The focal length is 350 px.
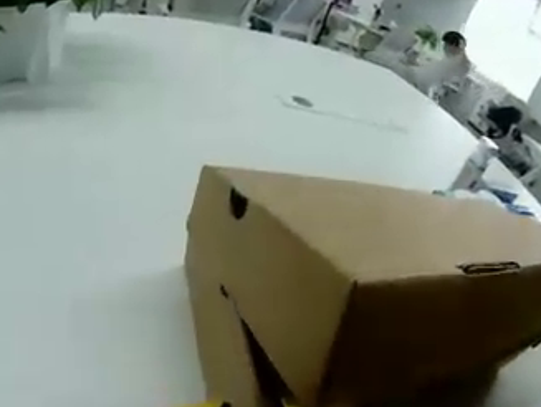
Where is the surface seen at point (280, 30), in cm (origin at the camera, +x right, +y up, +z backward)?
(10.3, 142.2, -263.9)

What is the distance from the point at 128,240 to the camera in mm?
260

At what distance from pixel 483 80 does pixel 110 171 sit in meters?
5.484

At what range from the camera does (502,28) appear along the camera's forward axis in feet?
13.531

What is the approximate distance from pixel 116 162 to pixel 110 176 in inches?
0.94

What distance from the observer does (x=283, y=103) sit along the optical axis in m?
0.582

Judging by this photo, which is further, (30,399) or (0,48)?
(0,48)

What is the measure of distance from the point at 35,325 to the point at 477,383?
0.367 meters

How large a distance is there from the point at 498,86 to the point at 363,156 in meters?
5.086

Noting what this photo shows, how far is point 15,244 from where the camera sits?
8.61 inches

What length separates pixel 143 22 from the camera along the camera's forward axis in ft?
2.713

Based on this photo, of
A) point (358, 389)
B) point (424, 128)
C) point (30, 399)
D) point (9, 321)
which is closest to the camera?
point (358, 389)

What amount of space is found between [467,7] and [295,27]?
13.545ft

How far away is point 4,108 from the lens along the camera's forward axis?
35.5 cm

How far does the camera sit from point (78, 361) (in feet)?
0.570

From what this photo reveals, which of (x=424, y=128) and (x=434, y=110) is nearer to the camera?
(x=424, y=128)

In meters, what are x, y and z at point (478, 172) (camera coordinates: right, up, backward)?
(0.310, 0.054, -0.457)

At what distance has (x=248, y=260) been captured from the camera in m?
0.124

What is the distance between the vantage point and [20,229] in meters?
0.231

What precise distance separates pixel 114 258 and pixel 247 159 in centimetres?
20.5

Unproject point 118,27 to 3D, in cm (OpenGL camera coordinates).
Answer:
(-36.6, 45.7, -74.7)

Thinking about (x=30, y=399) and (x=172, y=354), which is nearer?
(x=30, y=399)

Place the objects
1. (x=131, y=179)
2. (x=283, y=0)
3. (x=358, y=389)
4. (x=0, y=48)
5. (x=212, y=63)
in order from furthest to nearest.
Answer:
(x=283, y=0), (x=212, y=63), (x=0, y=48), (x=131, y=179), (x=358, y=389)
